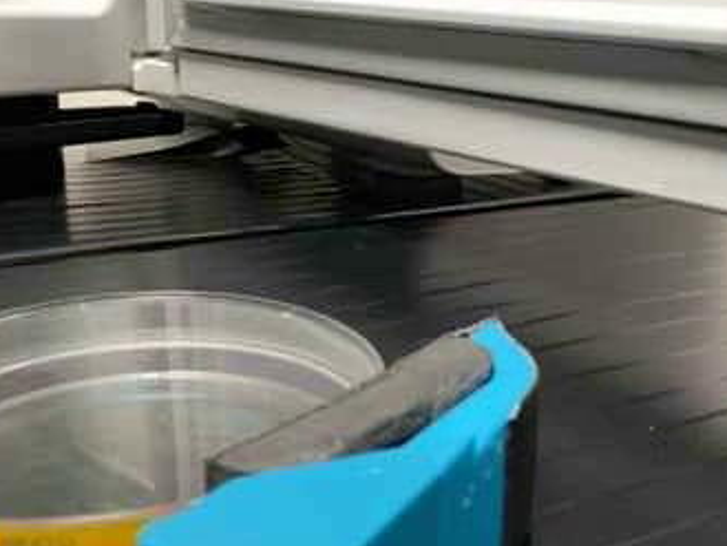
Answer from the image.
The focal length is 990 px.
Prompt: what's the real distance point column 513, row 303 to point column 697, row 32
[cm]
Response: 9.9 cm.

Prompt: what's the real distance point column 577, row 208 to point column 418, row 133
[cm]
Response: 11.5 cm.

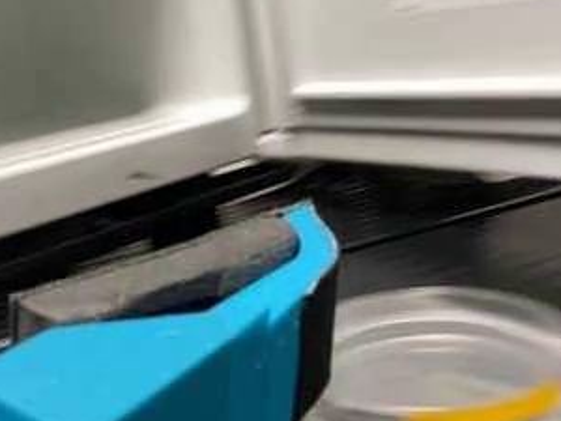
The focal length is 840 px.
Prompt: what's the real distance point column 320, row 29 to point column 75, row 40
[cm]
Response: 26.8 cm.

Prompt: what's the real distance point column 345, row 365 to point column 371, row 17
[cm]
Response: 23.8 cm.

